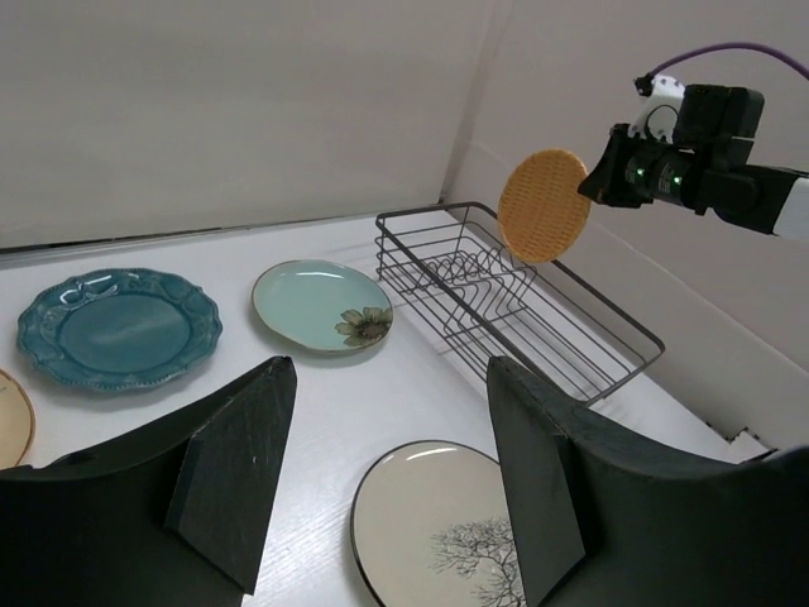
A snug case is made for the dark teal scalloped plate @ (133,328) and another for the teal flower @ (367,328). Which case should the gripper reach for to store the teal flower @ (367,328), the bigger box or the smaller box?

the smaller box

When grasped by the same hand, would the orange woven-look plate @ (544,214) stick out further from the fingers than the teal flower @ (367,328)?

yes

